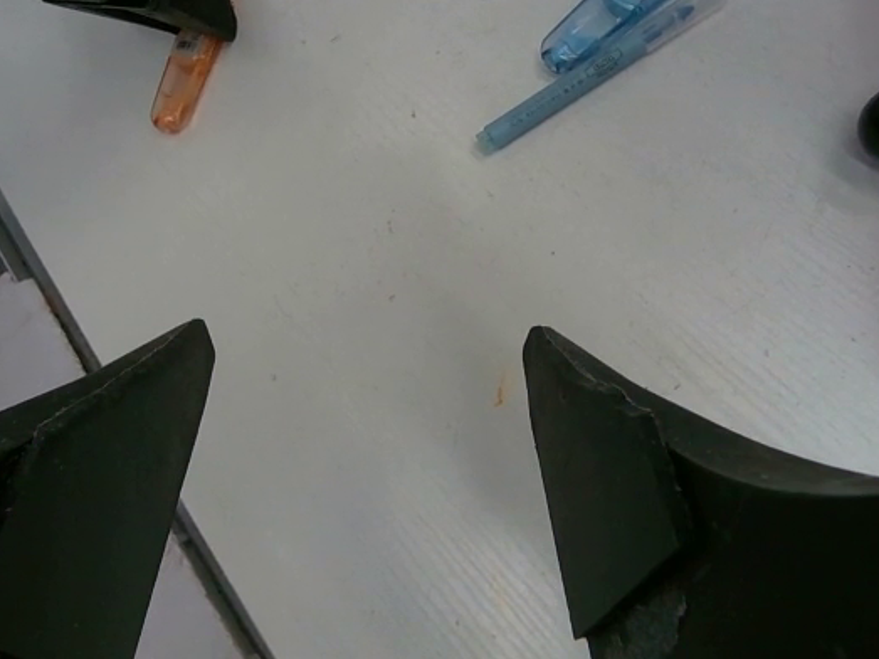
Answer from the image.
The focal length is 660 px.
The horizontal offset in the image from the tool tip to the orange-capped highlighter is 10.4 cm left.
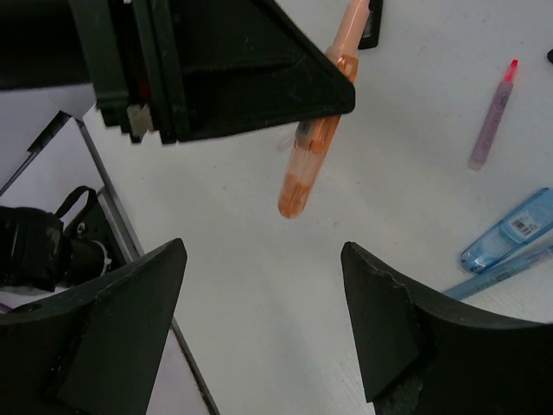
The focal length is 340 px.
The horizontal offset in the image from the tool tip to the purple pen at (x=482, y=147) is 17.8 cm right.
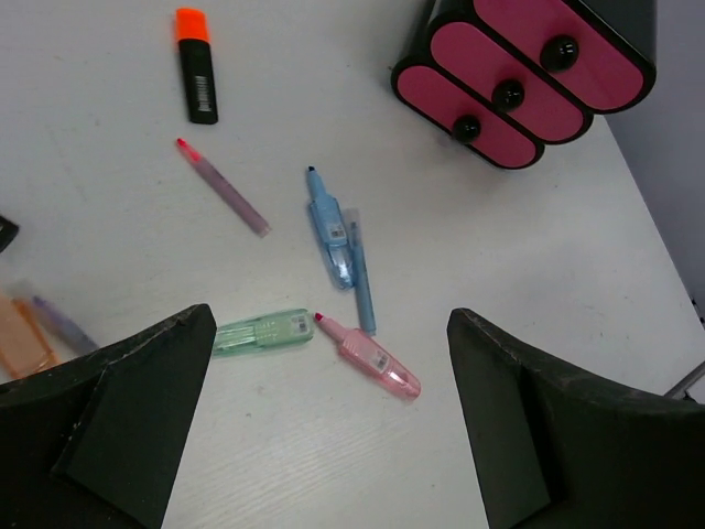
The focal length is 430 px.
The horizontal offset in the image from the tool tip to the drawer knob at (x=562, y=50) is 18.4 cm right.
